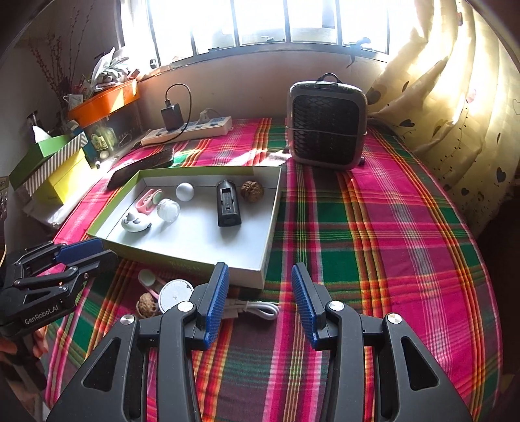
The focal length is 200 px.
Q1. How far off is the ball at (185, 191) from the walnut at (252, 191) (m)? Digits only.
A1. 0.09

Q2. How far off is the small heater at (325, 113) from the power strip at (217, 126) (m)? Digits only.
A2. 0.28

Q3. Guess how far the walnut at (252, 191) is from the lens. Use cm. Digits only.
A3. 24

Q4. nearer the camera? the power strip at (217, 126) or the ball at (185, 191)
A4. ball

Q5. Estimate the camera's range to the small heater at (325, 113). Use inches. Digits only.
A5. 9

